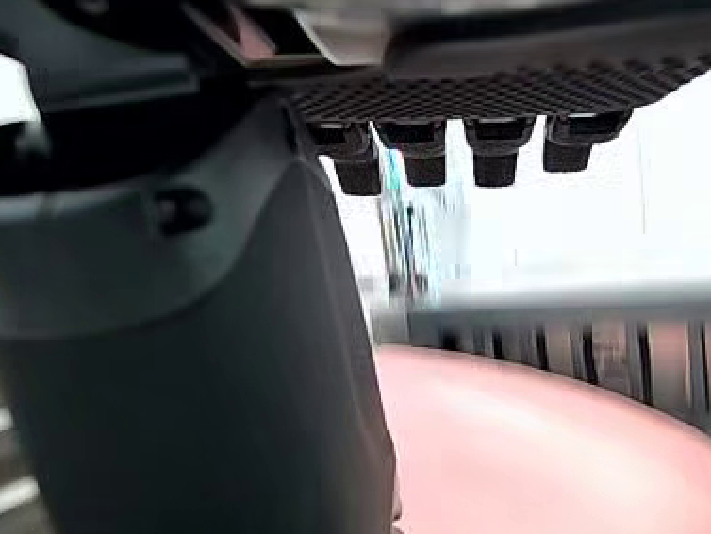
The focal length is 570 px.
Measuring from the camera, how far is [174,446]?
5.7 centimetres

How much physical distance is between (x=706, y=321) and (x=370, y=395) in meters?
0.232

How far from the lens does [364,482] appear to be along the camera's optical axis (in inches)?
2.83

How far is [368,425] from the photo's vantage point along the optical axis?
7.4cm

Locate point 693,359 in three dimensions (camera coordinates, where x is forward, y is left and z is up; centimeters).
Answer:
(24.8, -16.0, -4.4)

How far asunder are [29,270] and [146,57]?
0.83 inches

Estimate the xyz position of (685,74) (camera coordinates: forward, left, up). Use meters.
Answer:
(0.063, -0.039, 0.023)

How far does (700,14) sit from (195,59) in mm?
47

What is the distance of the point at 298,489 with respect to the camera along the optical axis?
0.063m

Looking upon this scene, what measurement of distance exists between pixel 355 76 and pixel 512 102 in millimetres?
24

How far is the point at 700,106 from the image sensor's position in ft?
1.230

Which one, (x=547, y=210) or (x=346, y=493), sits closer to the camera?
(x=346, y=493)

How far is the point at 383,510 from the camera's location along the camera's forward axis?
7.8cm

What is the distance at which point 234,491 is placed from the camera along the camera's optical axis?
6.0 cm

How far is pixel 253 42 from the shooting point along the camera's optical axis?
0.058 metres

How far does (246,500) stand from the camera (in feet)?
0.198

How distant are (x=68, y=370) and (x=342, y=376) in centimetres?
2.7

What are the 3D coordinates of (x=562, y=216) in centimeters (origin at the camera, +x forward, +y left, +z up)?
(44.3, -16.8, 4.2)

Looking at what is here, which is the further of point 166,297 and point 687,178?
point 687,178

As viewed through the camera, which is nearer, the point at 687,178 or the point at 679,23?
the point at 679,23

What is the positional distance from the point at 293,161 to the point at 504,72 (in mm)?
26
